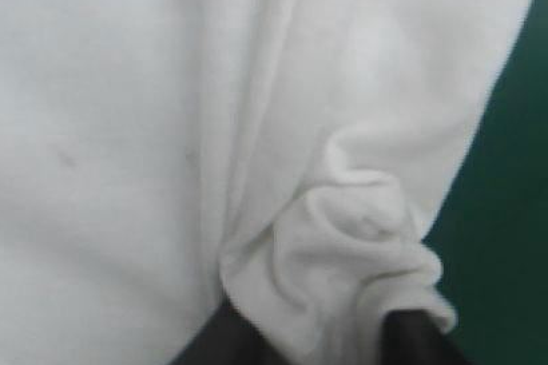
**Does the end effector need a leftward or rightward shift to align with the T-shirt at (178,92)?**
left

